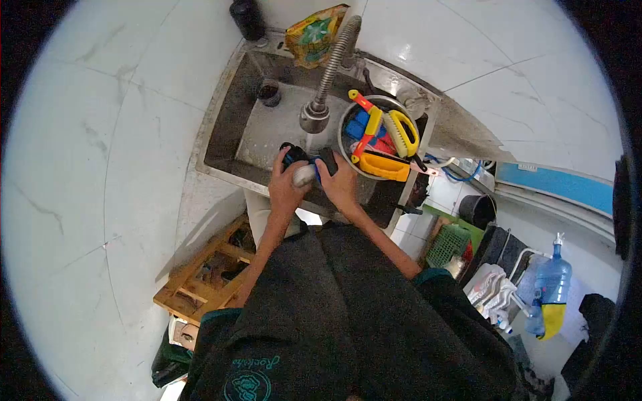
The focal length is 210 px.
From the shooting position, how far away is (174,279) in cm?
52.9

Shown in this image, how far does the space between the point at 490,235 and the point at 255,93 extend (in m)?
1.097

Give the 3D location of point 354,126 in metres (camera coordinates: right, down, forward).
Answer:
(0.094, -0.200, 0.472)

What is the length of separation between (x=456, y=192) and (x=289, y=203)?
1.357 meters

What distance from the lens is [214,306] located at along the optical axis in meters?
0.517

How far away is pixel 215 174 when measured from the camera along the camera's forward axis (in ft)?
1.687

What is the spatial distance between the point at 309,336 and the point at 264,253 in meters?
0.196

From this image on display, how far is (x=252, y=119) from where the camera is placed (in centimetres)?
65.0

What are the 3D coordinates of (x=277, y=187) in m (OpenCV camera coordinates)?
(-0.085, -0.044, 0.443)

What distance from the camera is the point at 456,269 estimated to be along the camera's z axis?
736 mm

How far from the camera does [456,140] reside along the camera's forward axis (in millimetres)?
742

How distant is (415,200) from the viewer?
1.244 meters

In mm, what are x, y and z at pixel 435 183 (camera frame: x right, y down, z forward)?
(836, -166, 1263)

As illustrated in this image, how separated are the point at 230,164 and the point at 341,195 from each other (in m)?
0.418

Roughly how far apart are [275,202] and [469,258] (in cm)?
85.5

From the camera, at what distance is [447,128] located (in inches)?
26.55

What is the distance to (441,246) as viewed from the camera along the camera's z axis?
1127 millimetres

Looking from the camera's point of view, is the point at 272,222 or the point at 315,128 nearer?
the point at 315,128

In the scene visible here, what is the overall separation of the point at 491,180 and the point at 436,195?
0.490 metres
